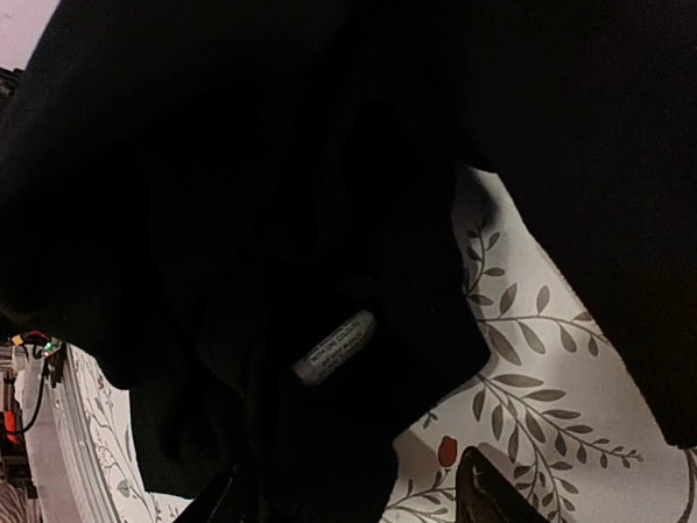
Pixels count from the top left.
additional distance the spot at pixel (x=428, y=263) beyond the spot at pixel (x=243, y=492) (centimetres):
2.7
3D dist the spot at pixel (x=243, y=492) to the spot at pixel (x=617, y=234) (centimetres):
10.4
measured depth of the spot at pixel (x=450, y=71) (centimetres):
9.9
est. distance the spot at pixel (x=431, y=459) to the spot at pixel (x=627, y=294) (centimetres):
7.1
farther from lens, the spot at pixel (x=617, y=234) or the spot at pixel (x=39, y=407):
spot at pixel (x=39, y=407)
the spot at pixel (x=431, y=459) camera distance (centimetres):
10.5
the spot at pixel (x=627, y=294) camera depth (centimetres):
7.4
